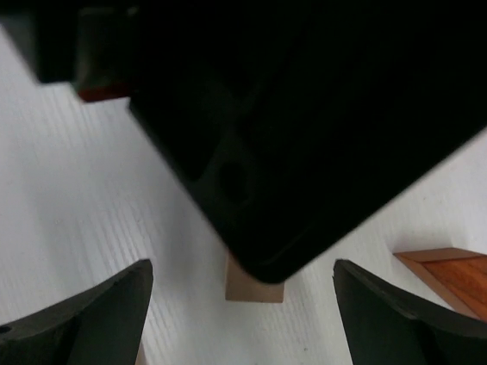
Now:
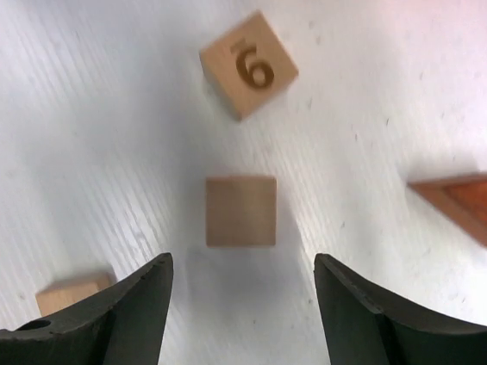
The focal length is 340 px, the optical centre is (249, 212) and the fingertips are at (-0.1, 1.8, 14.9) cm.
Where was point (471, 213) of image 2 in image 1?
[444, 284]
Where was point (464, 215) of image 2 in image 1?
[438, 285]
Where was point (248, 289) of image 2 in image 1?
[253, 336]
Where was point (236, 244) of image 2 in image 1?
[249, 300]
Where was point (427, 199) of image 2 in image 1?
[409, 268]
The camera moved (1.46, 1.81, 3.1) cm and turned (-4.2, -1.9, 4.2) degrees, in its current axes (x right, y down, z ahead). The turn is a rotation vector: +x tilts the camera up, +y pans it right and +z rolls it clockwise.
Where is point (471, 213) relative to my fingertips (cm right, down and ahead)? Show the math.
Same point in image 1: (444, 284)
Lens distortion: small
Corrected for the turn = (444, 284) rotated by (4.2, 1.9, -4.2) degrees = (461, 245)
Disparity in y = 245 - 213 = 32 px
Pixels from centre = 245 - 212 = 33 px
Depth = (focal length × move down - pixels from centre × move ahead) / disparity = (340 × 1.81 - 33 × 3.1) / 32 = (615.4 - 102.3) / 32 = 513.1 / 32 = 16.0 cm
Right of the camera ≈ 10.6 cm
Down from the camera ≈ 0.0 cm
Offset = (right, down, depth) - fingertips = (10.6, 0.0, 16.0) - (-0.1, 1.8, 14.9) = (10.7, -1.8, 1.1) cm
Between the fingers? no
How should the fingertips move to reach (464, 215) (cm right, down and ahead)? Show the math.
Same point in image 1: (438, 285)
Lens distortion: small
Corrected for the turn = (438, 285) rotated by (4.2, 1.9, -4.2) degrees = (455, 246)
Disparity in y = 246 - 215 = 31 px
Pixels from centre = 246 - 212 = 34 px
Depth = (focal length × move down - pixels from centre × move ahead) / disparity = (340 × 1.81 - 34 × 3.1) / 31 = (615.4 - 105.4) / 31 = 510 / 31 = 16.5 cm
Right of the camera ≈ 10.6 cm
Down from the camera ≈ 0.2 cm
Offset = (right, down, depth) - fingertips = (10.6, 0.2, 16.5) - (-0.1, 1.8, 14.9) = (10.7, -1.6, 1.6) cm
Between the fingers? no
